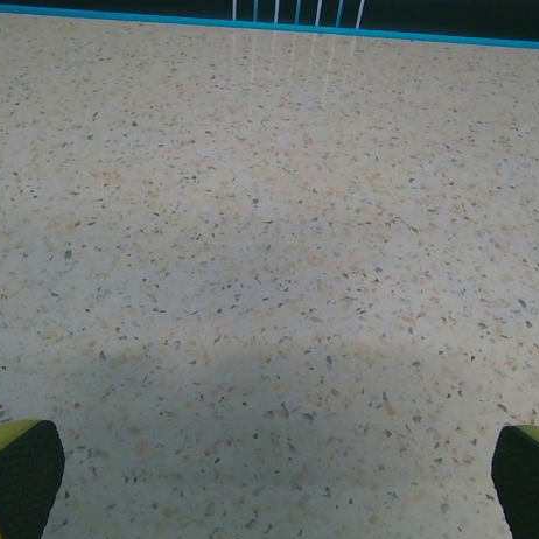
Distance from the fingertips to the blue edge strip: 387mm.
